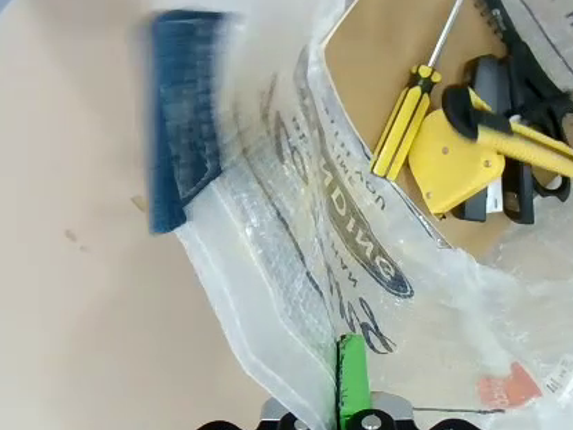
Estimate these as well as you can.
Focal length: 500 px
the point at [500, 61] z-depth: 16.7 cm
the point at [301, 332] z-depth: 12.1 cm
the point at [414, 35] z-depth: 16.1 cm
